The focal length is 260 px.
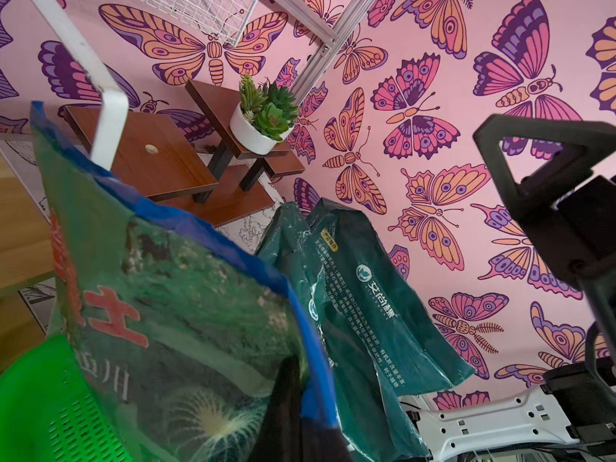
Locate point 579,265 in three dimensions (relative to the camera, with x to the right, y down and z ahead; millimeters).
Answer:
(153, 18, 150)

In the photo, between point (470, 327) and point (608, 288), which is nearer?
point (608, 288)

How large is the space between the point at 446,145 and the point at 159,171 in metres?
0.602

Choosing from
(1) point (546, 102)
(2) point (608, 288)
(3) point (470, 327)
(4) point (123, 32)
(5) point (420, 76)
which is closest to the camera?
(2) point (608, 288)

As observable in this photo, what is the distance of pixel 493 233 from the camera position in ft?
1.968

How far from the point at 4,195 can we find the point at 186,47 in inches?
17.60

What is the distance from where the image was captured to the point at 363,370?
224 mm

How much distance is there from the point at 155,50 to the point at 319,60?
42.1 centimetres

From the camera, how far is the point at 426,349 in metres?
0.272

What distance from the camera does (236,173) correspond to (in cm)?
72.6

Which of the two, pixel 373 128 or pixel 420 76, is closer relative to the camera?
pixel 420 76

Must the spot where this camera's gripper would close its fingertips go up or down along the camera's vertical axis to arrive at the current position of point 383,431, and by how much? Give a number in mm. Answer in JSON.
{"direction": "down", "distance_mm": 96}

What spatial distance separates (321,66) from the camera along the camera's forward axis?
0.721 metres

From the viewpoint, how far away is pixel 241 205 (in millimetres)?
669

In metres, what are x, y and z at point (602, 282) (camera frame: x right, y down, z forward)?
(0.152, 0.025, 0.138)

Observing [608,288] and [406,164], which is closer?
[608,288]

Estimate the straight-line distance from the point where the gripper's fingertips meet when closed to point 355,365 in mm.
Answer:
151

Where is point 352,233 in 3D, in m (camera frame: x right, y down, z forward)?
(0.051, 0.002, 0.307)

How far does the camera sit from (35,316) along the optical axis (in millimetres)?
296

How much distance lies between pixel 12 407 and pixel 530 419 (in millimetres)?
591

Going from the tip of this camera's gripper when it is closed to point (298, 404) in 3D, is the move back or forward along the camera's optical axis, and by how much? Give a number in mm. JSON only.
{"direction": "back", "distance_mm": 26}

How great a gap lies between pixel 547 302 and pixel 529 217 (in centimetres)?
55.9

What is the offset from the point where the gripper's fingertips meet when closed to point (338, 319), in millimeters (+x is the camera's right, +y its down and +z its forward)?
(31, 29, 151)

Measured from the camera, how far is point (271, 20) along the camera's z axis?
1.854 ft

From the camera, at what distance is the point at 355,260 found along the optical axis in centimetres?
30.5

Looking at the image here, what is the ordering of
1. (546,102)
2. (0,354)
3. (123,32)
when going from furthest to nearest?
1. (546,102)
2. (123,32)
3. (0,354)

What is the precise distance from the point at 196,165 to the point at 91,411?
1.037ft
